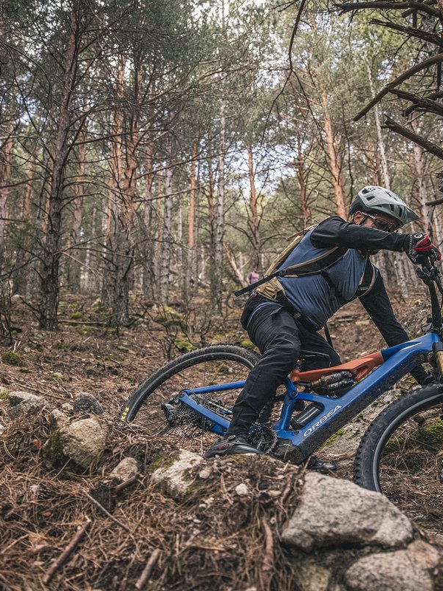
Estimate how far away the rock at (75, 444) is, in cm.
204.5
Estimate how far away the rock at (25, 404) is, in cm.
271.9
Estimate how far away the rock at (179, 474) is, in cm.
187.1
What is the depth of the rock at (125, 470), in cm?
194.9
